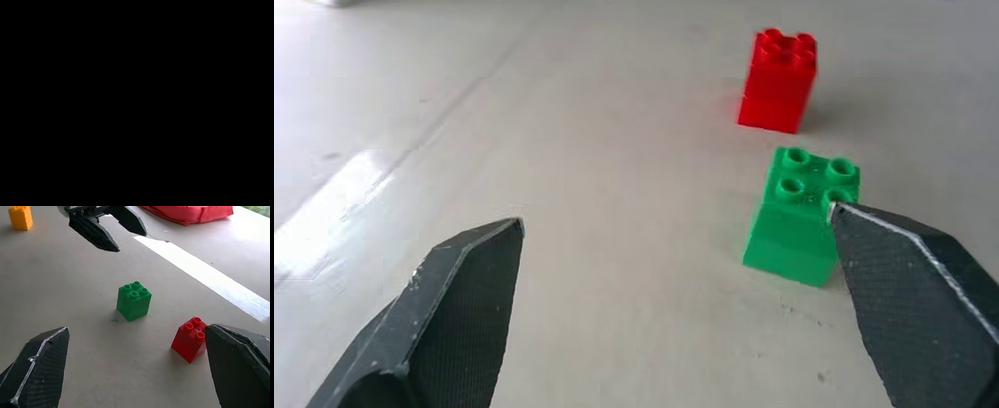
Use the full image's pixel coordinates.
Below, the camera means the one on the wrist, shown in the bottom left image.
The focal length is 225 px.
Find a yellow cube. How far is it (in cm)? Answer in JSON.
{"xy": [21, 216], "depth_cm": 41.6}
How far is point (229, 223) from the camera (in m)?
0.551
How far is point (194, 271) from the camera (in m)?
0.383
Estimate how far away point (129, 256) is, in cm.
39.9
